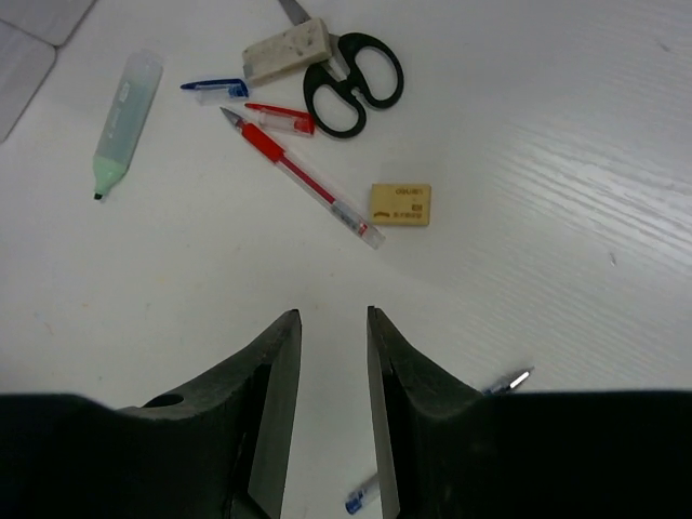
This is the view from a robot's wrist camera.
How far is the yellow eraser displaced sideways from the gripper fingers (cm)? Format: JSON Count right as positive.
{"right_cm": 3.3}
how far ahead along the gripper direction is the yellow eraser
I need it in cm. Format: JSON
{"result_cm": 9.2}
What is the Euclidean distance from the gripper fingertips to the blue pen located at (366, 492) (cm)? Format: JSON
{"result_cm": 15.8}
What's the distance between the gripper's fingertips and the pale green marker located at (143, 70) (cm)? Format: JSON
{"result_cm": 23.7}
